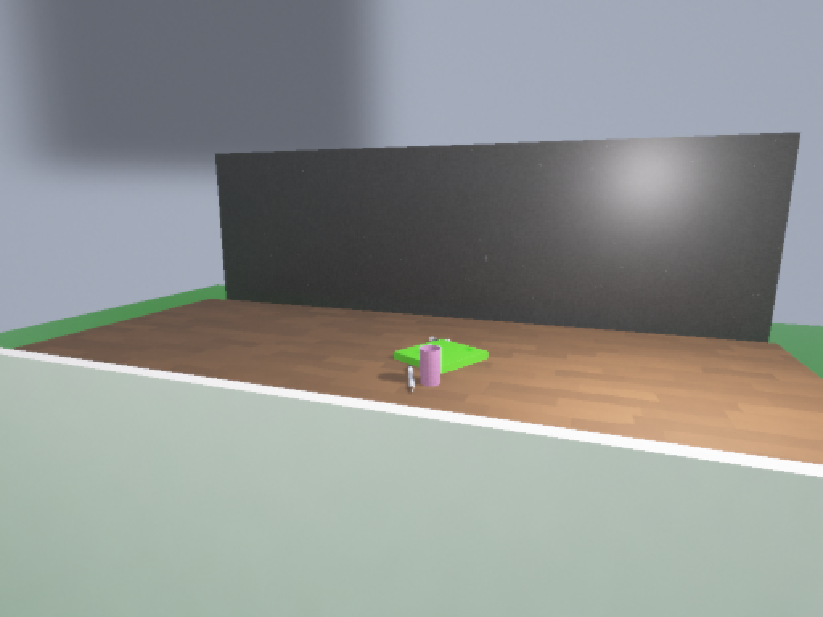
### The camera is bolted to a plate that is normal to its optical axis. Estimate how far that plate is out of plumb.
Approx. 12 degrees

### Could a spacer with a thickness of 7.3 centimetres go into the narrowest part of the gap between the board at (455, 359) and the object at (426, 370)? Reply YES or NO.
NO

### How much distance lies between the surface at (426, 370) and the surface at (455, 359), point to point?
Approx. 13.8 centimetres

